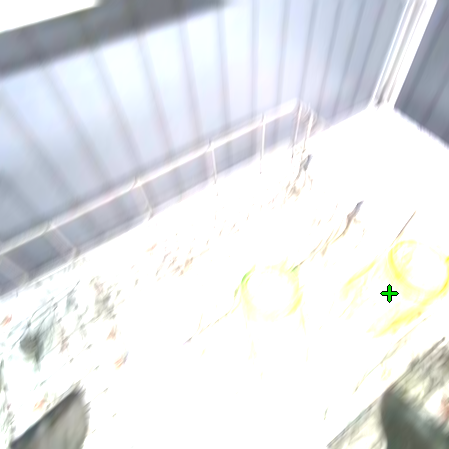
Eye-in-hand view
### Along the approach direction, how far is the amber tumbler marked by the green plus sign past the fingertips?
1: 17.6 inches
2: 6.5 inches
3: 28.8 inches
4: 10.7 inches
2

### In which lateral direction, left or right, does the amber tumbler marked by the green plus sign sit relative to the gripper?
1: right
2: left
1

